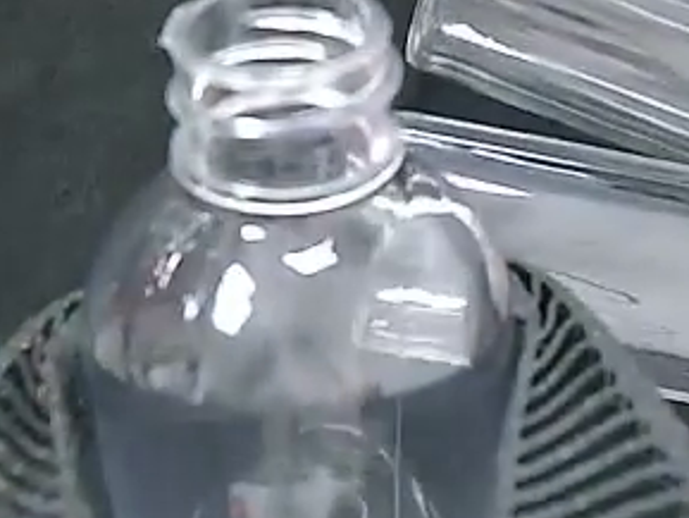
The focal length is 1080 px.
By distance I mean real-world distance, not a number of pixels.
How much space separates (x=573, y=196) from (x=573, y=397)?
10.4 cm

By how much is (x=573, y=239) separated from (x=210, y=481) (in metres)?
0.11

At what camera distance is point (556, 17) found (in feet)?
0.66

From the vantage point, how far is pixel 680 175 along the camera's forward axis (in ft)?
0.69

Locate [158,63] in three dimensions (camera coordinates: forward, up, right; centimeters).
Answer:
(23.4, 4.3, -4.1)

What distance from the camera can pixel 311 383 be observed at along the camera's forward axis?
0.357 ft

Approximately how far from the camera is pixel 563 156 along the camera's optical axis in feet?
0.71

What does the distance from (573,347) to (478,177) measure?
0.325ft

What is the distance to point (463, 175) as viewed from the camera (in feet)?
0.69

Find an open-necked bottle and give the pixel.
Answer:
[284, 94]

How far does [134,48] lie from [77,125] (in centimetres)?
2.1

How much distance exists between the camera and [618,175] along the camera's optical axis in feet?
0.69

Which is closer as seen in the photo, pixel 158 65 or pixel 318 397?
pixel 318 397

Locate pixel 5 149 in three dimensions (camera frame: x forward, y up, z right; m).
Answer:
(0.228, 0.023, -0.071)

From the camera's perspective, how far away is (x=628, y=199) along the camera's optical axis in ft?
0.68

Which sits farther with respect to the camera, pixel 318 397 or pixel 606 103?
pixel 606 103

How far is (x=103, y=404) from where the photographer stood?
0.11 m
